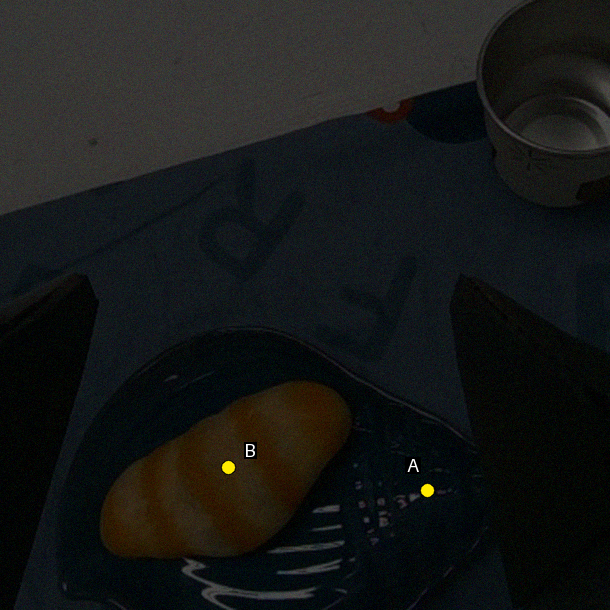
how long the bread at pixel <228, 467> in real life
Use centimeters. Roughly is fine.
~13 cm
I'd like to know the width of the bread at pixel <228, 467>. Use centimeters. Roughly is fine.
~6 cm
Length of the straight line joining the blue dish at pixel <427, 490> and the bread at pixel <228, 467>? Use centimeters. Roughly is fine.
~9 cm
